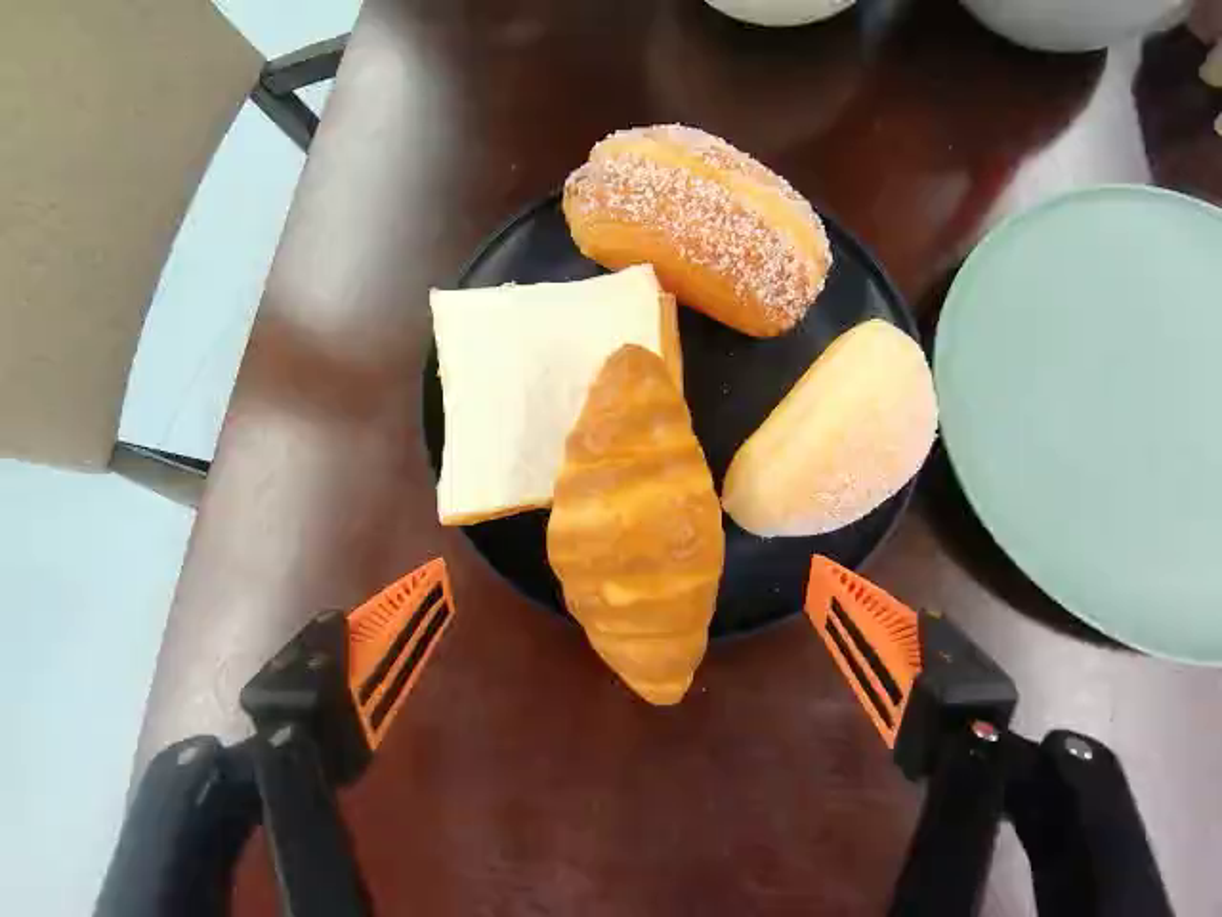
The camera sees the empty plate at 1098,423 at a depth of 23.4 centimeters.
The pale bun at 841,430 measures 6.3 centimeters across.
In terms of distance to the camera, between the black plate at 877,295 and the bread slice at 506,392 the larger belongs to the black plate.
